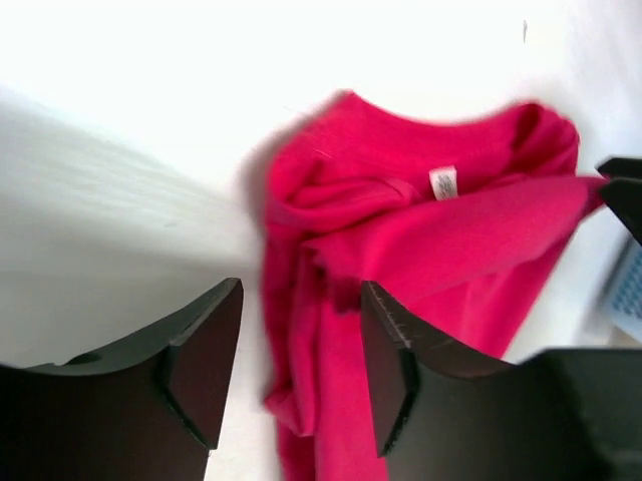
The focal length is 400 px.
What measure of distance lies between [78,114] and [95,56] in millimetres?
19

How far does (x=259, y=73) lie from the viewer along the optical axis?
0.505ft

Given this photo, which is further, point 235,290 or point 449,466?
point 235,290

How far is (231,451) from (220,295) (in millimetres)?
133

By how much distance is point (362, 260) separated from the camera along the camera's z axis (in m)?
0.166

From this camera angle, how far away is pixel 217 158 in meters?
0.156

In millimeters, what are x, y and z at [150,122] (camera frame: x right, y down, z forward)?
(-57, -43, 137)

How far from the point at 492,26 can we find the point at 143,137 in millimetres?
201

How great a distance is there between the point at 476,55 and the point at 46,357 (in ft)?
0.838

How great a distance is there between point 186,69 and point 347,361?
0.447 ft

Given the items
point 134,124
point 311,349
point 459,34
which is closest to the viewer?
point 134,124

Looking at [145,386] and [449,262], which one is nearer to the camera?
[145,386]

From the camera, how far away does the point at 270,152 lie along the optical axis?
0.553 feet

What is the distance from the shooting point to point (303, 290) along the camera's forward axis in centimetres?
17.5

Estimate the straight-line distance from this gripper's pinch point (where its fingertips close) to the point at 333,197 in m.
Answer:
0.053

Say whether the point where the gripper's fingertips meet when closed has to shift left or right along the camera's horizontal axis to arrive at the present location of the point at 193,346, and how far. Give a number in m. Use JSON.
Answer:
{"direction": "left", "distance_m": 0.023}

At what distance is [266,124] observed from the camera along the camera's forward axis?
163 millimetres

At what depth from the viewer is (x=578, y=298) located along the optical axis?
1.508ft

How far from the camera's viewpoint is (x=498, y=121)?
0.254 m

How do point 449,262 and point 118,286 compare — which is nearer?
point 118,286

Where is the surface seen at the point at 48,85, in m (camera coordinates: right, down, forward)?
(-0.080, -0.048, 0.118)

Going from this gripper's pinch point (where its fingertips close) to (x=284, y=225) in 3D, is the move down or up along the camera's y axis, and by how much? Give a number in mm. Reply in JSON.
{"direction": "up", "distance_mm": 25}

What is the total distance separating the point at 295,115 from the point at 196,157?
0.154 feet

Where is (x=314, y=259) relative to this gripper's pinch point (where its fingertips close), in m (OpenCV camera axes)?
(0.006, -0.010, 0.019)

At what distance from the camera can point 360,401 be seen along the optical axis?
189 millimetres

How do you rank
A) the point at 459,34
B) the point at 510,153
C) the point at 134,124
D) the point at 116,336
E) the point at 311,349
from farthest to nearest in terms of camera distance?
the point at 510,153 > the point at 459,34 > the point at 311,349 > the point at 116,336 > the point at 134,124

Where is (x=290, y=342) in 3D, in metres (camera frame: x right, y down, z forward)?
(-0.011, 0.045, 0.182)
